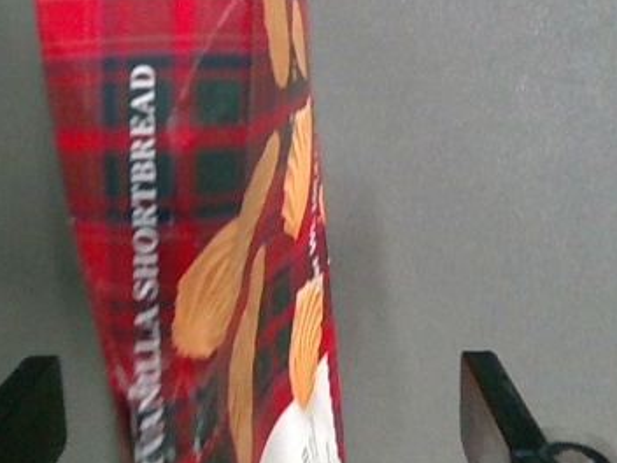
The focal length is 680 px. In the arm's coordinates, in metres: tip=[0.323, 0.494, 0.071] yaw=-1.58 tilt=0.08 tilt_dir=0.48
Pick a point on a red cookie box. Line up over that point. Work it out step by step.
Red cookie box: at (212, 292)
Going straight down, the gripper lands at: (256, 360)
Gap right in the image ≈ -0.004 m
Gap up in the image ≈ 0.029 m
Image right, in the arm's axes = (cos(yaw), sin(yaw)) = (cos(-1.58), sin(-1.58)) = (-0.009, -1.000)
Image up, in the arm's axes = (-sin(yaw), cos(yaw)) = (1.000, -0.009)
Move = gap right × image right + gap up × image up = -0.004 × (-0.009, -1.000) + 0.029 × (1.000, -0.009) = (0.029, 0.004) m
Target = tip + move = (0.323, 0.494) + (0.029, 0.004) = (0.352, 0.498) m
Distance to move = √(0.029² + 0.004²) = 0.029 m
Lined up to begin with (within 0.02 m)? 0.029 ≥ 0.02, so no
